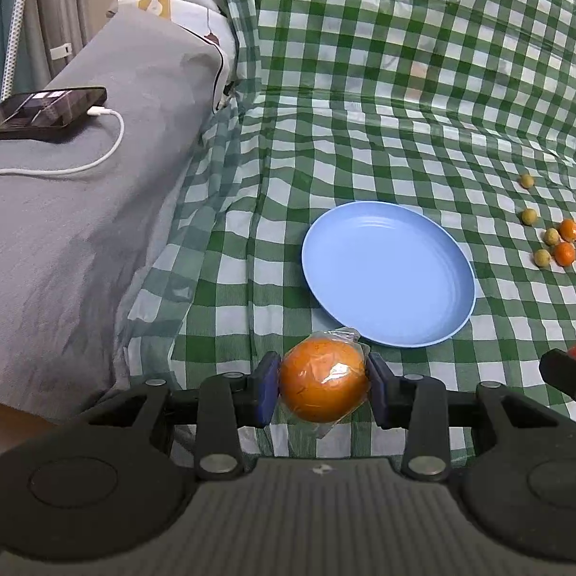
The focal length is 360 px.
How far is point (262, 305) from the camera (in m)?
0.341
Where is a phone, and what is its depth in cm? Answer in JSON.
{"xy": [49, 114], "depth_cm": 21.9}
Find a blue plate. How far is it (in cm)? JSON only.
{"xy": [386, 271], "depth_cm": 39.3}
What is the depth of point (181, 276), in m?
0.315
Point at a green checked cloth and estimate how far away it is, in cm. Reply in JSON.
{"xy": [415, 84], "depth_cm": 61.6}
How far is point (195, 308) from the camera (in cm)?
32.4
